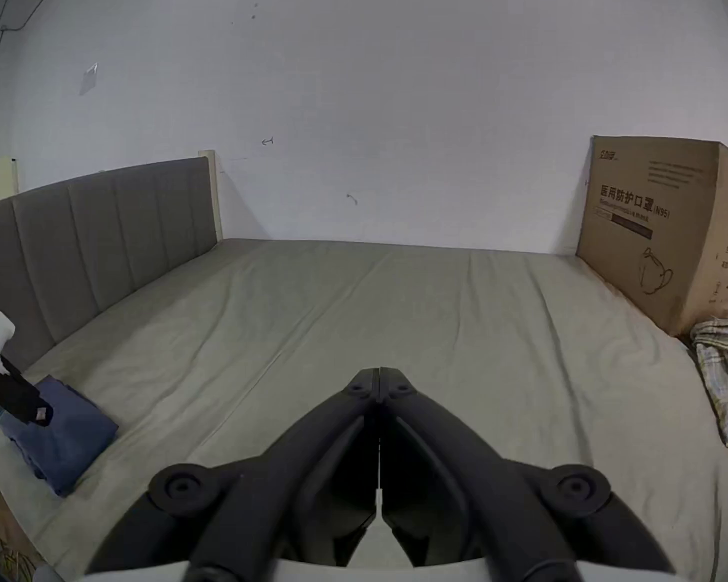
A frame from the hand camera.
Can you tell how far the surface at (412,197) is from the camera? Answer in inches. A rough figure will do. Its depth is about 38 in.
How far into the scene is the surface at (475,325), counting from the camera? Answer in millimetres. Maybe 554 mm.
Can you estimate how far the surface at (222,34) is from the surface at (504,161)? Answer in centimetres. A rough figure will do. Straight line: 124 cm.
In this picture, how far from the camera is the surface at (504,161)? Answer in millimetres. The surface at (504,161) sits about 852 mm away.
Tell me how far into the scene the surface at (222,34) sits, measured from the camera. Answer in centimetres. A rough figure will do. It's roughly 73 cm from the lens.
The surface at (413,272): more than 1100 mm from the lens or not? no
